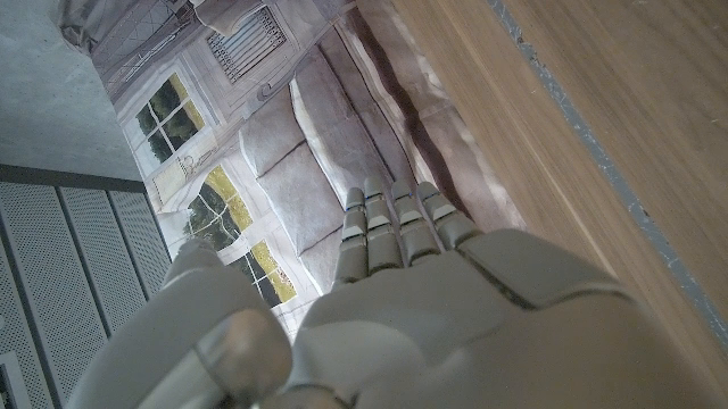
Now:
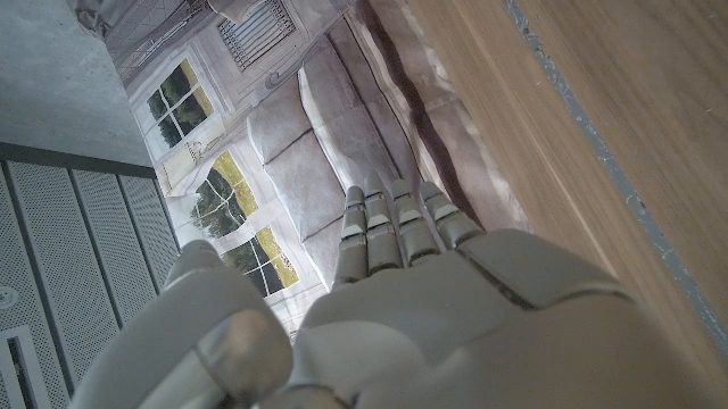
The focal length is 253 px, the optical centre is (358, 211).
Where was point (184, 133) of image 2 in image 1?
[175, 148]
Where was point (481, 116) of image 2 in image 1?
[476, 123]
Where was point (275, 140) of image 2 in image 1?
[269, 153]
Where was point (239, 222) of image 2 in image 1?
[233, 236]
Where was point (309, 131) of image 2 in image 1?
[303, 143]
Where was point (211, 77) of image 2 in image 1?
[201, 91]
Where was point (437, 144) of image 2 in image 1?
[432, 152]
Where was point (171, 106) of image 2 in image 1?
[160, 120]
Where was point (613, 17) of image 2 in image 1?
[611, 27]
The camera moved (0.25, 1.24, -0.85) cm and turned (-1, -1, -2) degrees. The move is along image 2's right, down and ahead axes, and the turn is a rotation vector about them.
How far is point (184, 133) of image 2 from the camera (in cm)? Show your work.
Same point in image 1: (175, 148)
Lens distortion: small
Without the rotation = (175, 148) rotated by (1, 1, 2) degrees = (183, 138)
Parallax in y = 138 - 133 = 5 px, too small to triangulate
Depth by eye: about 73.8 cm
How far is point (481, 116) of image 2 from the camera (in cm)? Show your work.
Same point in image 1: (476, 123)
Lens distortion: small, but non-square pixels can throw off triangulation
Depth by eye: about 48.3 cm
